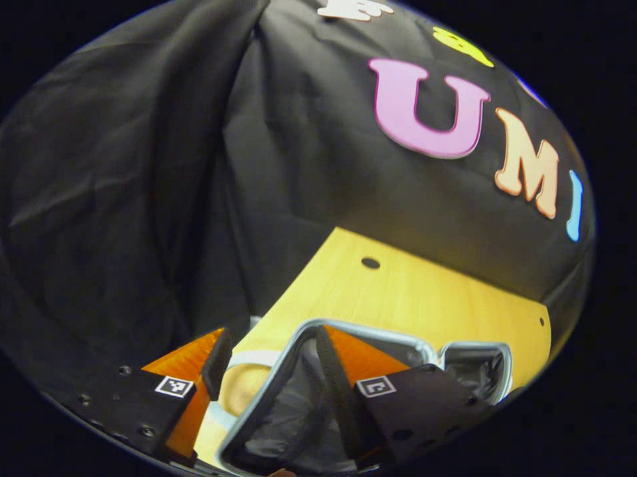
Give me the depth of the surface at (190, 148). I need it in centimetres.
roughly 42.7 centimeters
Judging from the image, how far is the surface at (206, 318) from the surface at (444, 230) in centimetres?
roughly 89.0 centimeters
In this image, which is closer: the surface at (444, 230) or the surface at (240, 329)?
the surface at (444, 230)
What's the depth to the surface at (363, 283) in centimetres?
roughly 46.0 centimeters
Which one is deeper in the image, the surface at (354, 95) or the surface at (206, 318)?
the surface at (206, 318)
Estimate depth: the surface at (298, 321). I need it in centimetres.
roughly 33.7 centimeters
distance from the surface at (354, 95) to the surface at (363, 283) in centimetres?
roughly 52.0 centimeters
